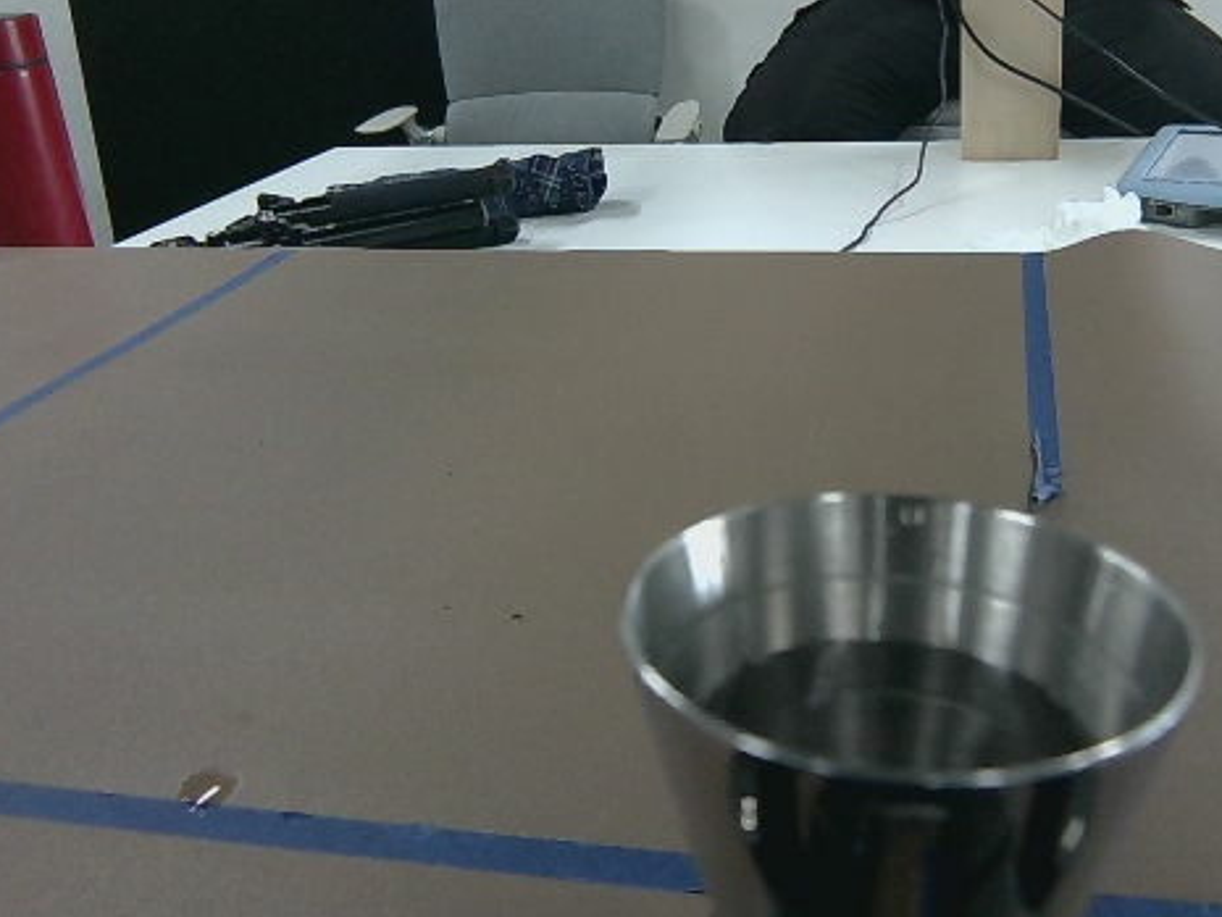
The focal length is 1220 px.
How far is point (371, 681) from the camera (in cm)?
31.5
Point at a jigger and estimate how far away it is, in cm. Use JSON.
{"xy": [915, 702], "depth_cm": 23.5}
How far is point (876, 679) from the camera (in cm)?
24.0
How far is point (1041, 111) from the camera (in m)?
1.165
